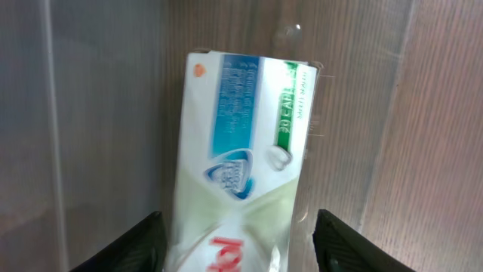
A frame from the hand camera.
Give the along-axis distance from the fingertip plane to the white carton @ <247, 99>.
1.3cm
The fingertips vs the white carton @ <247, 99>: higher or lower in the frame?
lower
